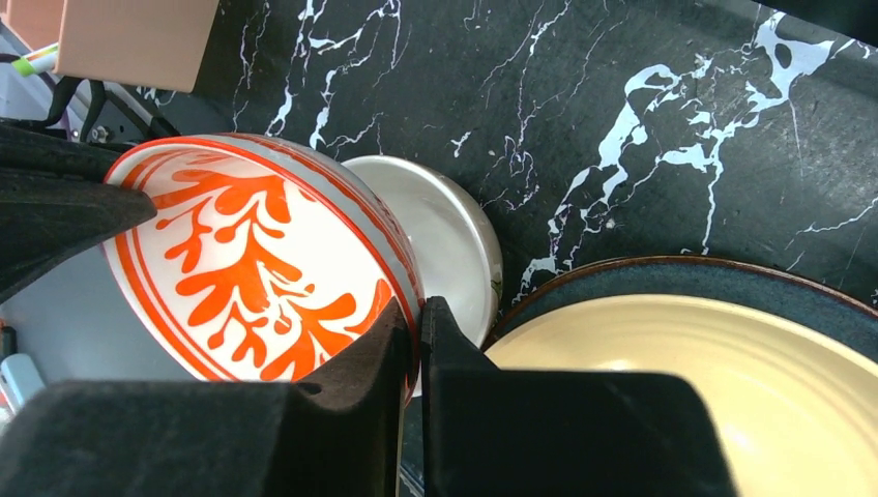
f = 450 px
1. How far do the arm's fingertips sit from the yellow plate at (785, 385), in cm? Leave out the unit.
13.3
